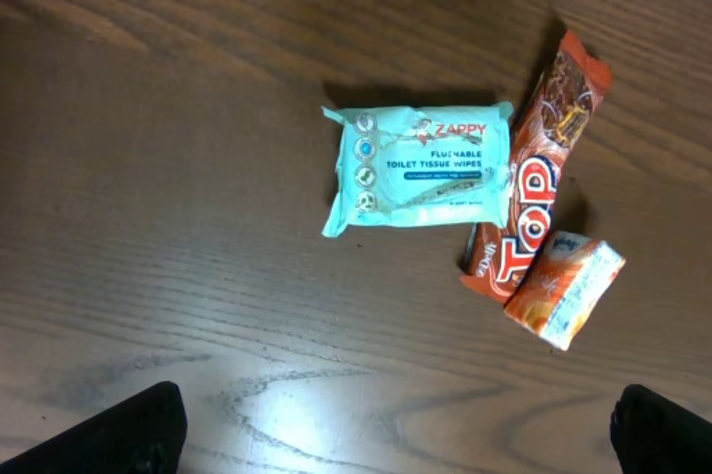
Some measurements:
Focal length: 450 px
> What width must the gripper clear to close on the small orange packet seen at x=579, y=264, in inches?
I'd put it at 1.8 in.
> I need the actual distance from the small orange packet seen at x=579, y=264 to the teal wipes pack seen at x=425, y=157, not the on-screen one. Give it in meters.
roughly 0.118 m
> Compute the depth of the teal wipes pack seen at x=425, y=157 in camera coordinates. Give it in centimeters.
27.4 cm from the camera.
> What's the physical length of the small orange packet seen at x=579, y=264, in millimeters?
Roughly 71 mm.
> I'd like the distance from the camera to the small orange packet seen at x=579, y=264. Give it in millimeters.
285 mm from the camera.
